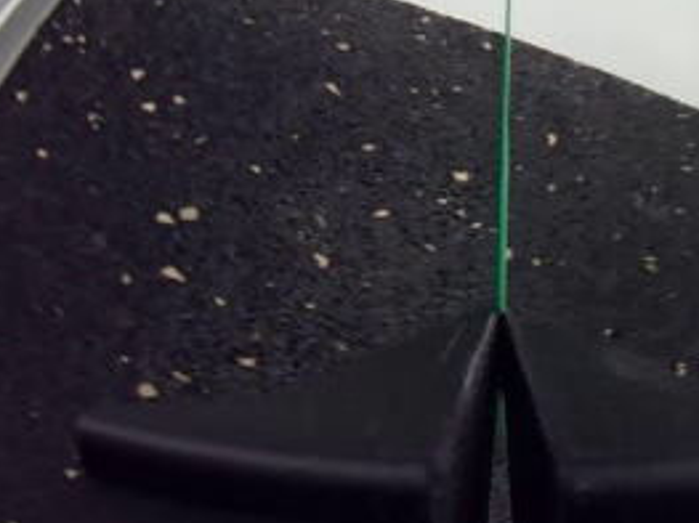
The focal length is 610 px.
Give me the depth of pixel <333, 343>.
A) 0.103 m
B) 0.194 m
B) 0.194 m
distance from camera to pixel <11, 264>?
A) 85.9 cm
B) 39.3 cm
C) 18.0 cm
C) 18.0 cm
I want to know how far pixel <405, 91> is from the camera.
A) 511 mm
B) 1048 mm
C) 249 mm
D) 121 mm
C) 249 mm
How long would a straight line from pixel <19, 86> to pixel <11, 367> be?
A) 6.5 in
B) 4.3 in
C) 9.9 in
B) 4.3 in
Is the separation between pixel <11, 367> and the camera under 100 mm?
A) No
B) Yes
A) No
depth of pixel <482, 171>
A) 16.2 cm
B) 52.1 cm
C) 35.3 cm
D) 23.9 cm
D) 23.9 cm
